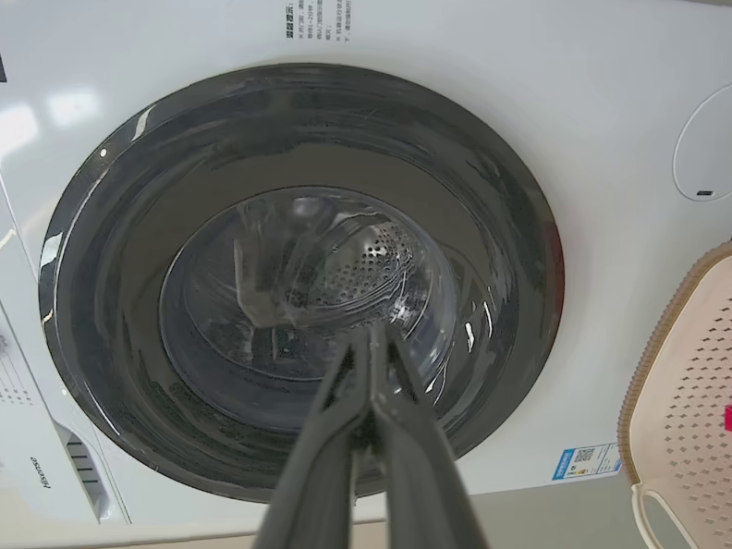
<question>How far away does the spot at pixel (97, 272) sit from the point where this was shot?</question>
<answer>37.9 cm</answer>
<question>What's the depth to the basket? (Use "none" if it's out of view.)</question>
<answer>45.5 cm</answer>
